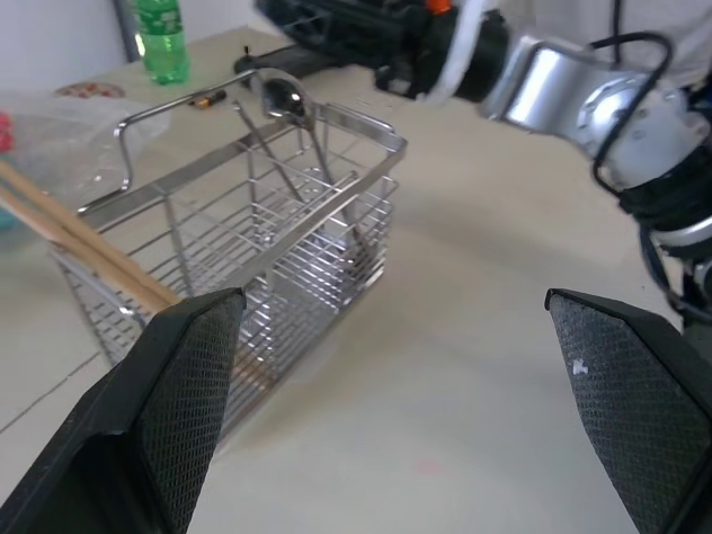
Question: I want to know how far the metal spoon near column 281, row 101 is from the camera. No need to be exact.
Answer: 12 inches

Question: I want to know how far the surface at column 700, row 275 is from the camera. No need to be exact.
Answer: 11 inches

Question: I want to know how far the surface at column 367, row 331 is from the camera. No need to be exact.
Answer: 14 inches

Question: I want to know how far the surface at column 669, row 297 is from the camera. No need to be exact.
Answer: 12 inches

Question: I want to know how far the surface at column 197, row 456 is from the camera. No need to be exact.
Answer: 3 inches

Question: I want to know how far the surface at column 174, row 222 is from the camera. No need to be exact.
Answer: 10 inches

